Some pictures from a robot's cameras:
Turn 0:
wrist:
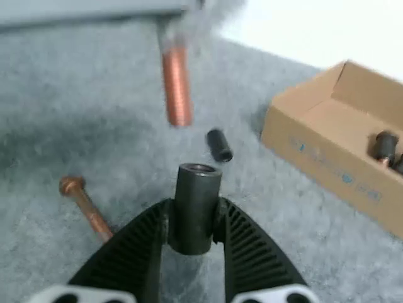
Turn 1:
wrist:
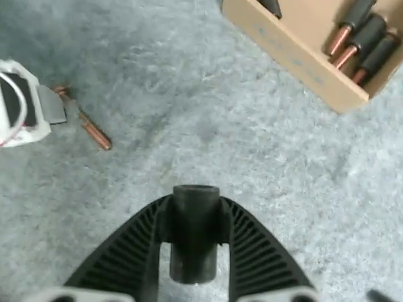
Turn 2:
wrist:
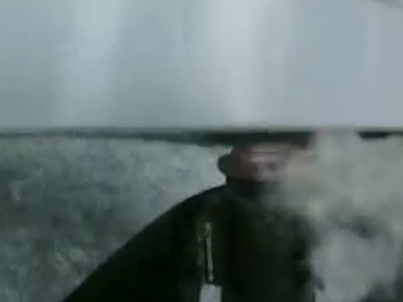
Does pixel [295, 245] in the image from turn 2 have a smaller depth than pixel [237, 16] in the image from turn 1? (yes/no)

yes

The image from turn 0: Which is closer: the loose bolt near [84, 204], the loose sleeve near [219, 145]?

the loose bolt

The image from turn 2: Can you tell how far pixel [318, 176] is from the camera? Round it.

11 centimetres

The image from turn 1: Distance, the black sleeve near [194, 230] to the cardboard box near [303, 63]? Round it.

20 centimetres

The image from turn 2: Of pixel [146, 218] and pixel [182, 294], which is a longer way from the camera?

pixel [146, 218]

